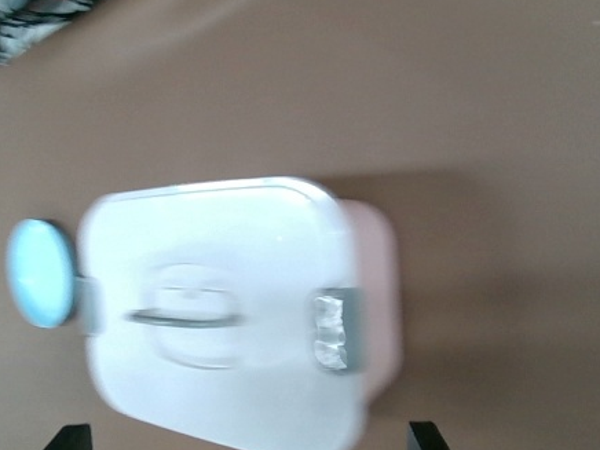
How far from the camera would you say pixel (489, 303) is? Measure in centimetres. No need to be exact.
about 49 cm

I want to know how far pixel (489, 303) is from pixel (28, 164). Measure in centimetres. No need to be exact.
about 79 cm

Along the viewing direction, how far away is pixel (28, 164)? Measure in centimetres. No need to be exact.
about 91 cm

How far into the scene is pixel (274, 260), counting from the camera? Measure in centimetres. No need to be exact.
about 43 cm

What is the distance between the camera and pixel (469, 330)? Measure in centimetres. No need to be exact.
about 50 cm

Is pixel (562, 384) or pixel (138, 149) the nearer one?
pixel (562, 384)

Estimate, in the real 3D scene, the distance from pixel (138, 149) to pixel (242, 72). Measure in centimetres. No need to be exact.
about 21 cm

From this vantage point, how far off is pixel (242, 72)? Measure in centimetres. No need to be exact.
about 62 cm

